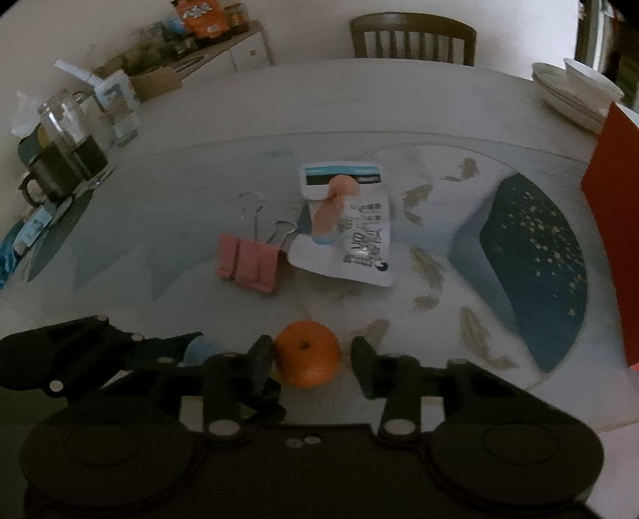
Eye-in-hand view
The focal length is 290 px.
What's the distance to the spot at pixel (515,371) from the camera position (meters)? A rough figure will do. Reply in plain English.
The photo places the spot at pixel (515,371) at a depth of 0.14 m.
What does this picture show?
The picture shows a tabletop viewed from behind a black gripper, with a small orange fruit at its fingertips and a binder clip, a packet and various household items farther away.
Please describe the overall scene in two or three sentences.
A black robotic gripper is positioned over a pale table, with a small orange citrus fruit between its fingers. A pink binder clip and a white packet lie on the table beyond it, on a surface decorated with grey-blue shapes and leaf motifs. Assorted containers stand to the left, a wooden chair is at the far side, and white dishes and a red object are visible on the right.
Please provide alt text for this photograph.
A black gripper with a small orange fruit between its fingers, near a pink binder clip and a white packet on a table.
